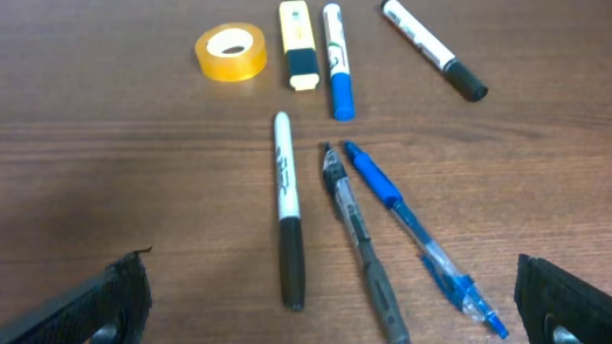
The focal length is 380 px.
Before approaching the yellow highlighter at x=298, y=43, the arm must first move 3.2 cm left and 1.1 cm up.
The axial distance from the jaws to the yellow highlighter at x=298, y=43 is 24.1 cm.
The side offset from the fingertips to the blue pen at x=458, y=286 works out to 6.3 cm right.
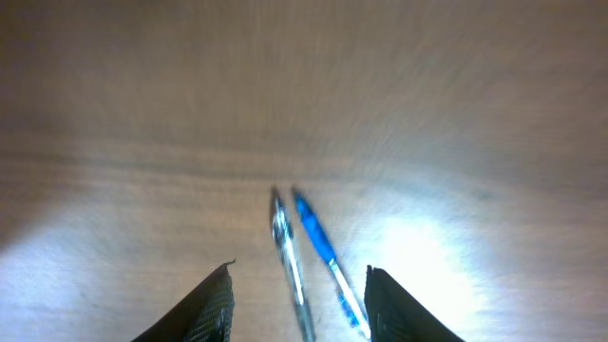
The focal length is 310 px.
Before approaching the blue pen at x=355, y=313, the arm must first move 4.4 cm right and 13.8 cm down.
The axial distance from the jaws to the blue pen at x=355, y=313 is 10.6 cm.
